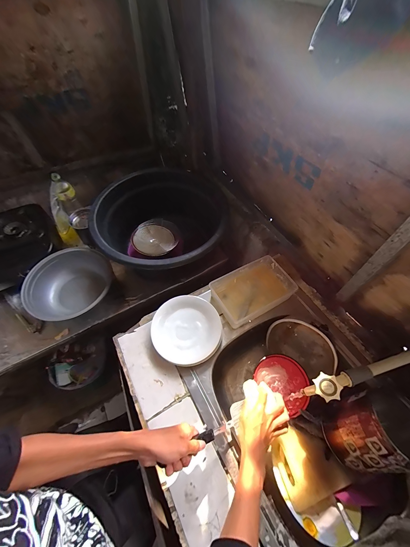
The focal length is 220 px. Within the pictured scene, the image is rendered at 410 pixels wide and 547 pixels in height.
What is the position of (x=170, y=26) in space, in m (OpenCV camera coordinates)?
(-0.147, -1.047, 0.925)

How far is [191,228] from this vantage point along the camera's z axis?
40.83 inches

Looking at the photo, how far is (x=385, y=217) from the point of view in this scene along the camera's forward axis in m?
0.465

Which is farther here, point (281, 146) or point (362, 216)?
point (281, 146)

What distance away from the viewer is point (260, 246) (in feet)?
2.930

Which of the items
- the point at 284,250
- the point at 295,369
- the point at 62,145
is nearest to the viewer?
the point at 295,369

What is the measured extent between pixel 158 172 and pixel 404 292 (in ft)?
3.106

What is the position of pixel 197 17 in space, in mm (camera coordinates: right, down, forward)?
(-23, -778, 661)

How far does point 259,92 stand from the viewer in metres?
0.650

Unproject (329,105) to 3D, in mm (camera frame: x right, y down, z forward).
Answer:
(255, -344, 447)

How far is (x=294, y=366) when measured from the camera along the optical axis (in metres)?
0.625

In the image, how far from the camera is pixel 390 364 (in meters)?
0.476

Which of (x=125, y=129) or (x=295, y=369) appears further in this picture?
(x=125, y=129)

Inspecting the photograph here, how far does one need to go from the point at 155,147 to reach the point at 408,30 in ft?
3.516

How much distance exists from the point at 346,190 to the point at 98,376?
122.2 cm

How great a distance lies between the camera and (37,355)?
0.756 metres

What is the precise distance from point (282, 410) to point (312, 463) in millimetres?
174

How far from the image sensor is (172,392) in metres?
0.556

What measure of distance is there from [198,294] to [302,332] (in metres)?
0.354

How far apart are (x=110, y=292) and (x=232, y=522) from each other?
0.760 metres

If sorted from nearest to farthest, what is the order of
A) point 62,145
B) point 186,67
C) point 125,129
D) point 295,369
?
point 295,369
point 186,67
point 62,145
point 125,129

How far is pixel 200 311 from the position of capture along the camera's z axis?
649mm

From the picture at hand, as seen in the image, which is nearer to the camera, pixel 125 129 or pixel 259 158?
pixel 259 158
